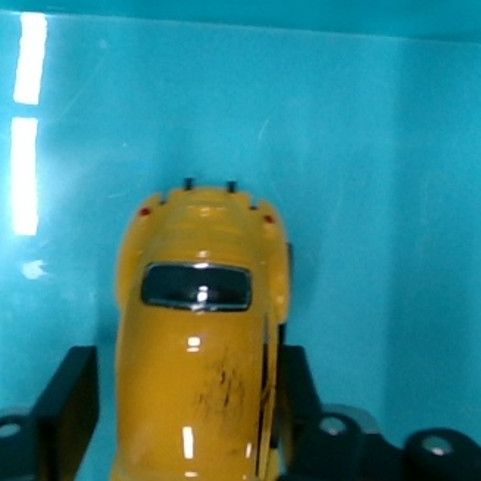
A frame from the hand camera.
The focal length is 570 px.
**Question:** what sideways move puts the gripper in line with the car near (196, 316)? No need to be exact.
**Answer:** 4 mm right

